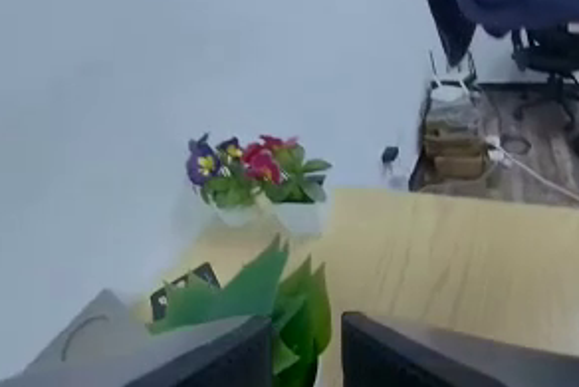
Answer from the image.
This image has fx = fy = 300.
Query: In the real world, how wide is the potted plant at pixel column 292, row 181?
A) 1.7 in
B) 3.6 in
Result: B
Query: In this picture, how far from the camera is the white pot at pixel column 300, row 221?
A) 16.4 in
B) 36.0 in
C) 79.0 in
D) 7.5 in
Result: A
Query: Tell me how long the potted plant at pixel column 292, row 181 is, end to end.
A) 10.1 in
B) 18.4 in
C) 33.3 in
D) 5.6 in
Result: D
